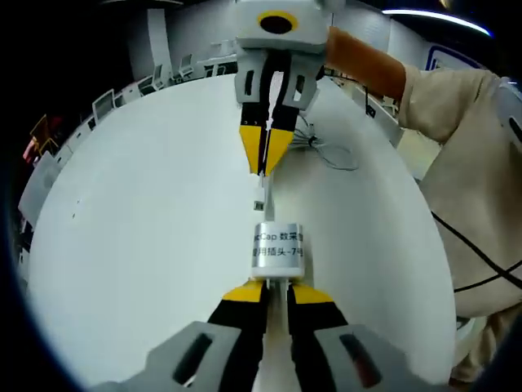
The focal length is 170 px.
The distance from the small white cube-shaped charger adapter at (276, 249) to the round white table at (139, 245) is 15.6 centimetres.
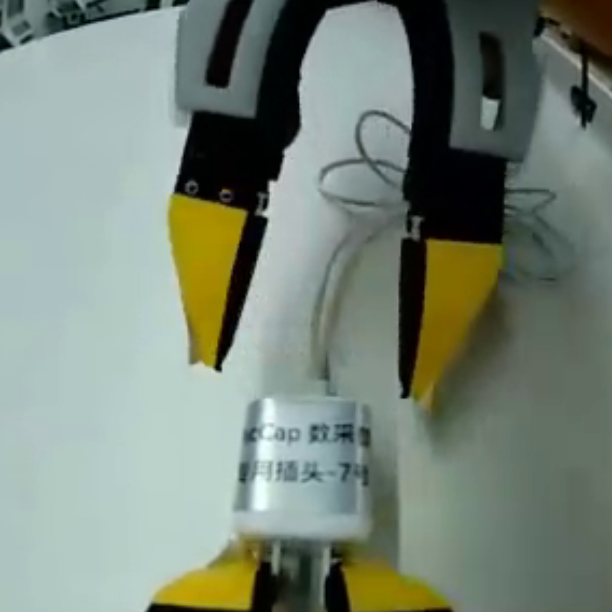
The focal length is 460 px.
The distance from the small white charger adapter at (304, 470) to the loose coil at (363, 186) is 17.6 centimetres.
